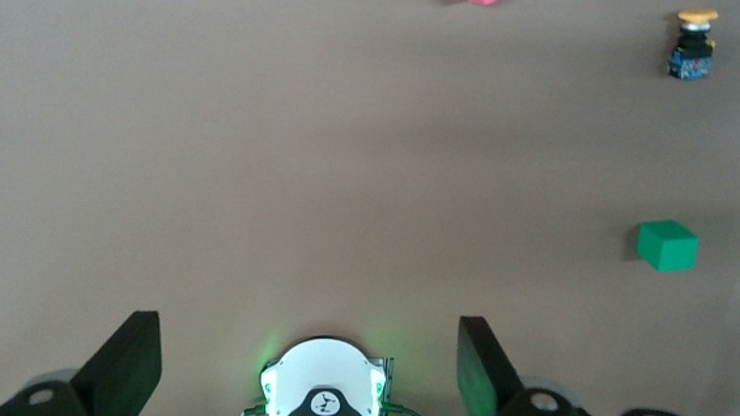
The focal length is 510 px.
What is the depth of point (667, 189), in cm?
69.5
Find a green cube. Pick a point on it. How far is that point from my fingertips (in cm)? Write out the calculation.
Where the fingertips would meet: at (309, 345), depth ≈ 16.4 cm
Green cube: at (667, 245), depth ≈ 66.9 cm
Forward = object depth − fingertip depth = 66.9 − 16.4 = 50.5 cm
Right of the fingertips ≈ 44.5 cm
Down from the fingertips ≈ 6.0 cm
Distance = √(forward² + right² + down²) = √(50.5² + 44.5² + 6.0²) = 67.6 cm
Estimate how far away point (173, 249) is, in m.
0.689
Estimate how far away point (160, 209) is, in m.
0.667
